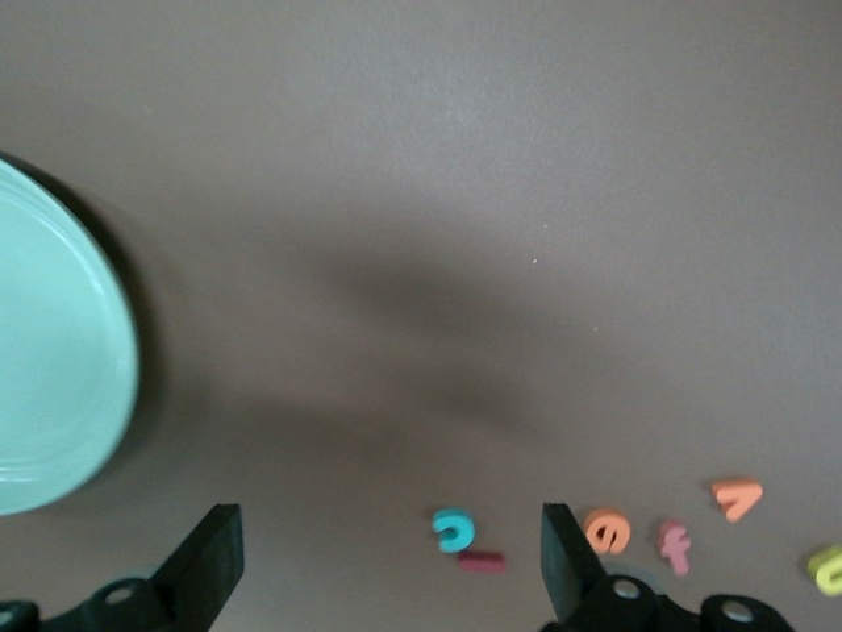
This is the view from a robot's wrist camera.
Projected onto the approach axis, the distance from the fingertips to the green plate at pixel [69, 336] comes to 10.5 cm.
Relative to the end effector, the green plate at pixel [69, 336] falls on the left.
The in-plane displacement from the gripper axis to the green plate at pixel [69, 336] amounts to 17.6 cm left and 4.6 cm up.
